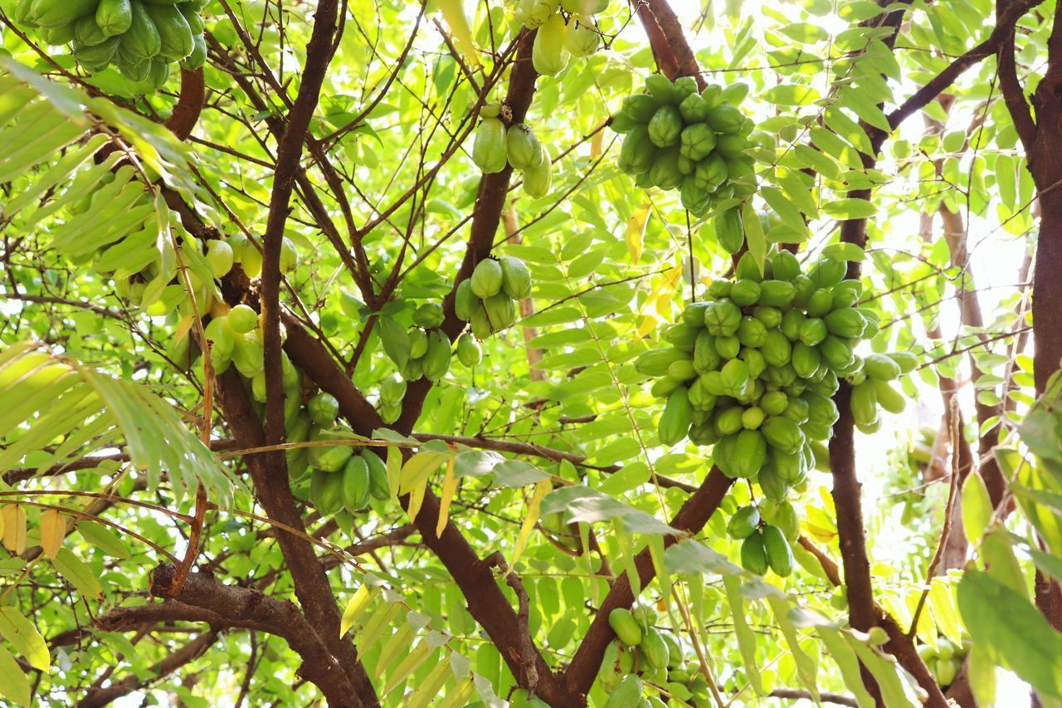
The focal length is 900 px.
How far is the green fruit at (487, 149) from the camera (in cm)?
236.1
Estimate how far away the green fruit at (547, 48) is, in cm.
213.1
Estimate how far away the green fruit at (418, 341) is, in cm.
259.2
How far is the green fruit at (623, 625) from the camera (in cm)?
234.2
